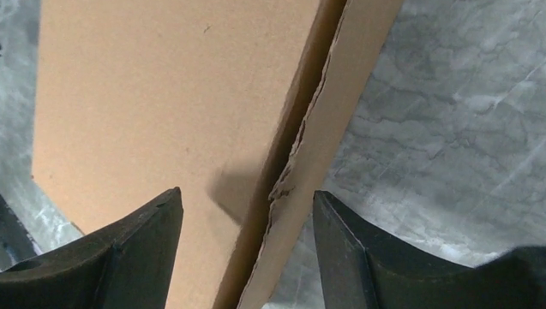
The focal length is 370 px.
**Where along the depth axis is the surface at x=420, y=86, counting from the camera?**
Looks like 6.3 in.

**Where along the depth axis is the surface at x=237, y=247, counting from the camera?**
Looks like 6.3 in.

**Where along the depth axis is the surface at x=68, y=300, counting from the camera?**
Looks like 2.4 in.

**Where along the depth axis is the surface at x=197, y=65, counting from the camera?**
Looks like 6.0 in.

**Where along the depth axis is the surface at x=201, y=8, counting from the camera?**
Looks like 5.7 in.

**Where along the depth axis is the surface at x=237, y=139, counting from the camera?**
Looks like 5.7 in.

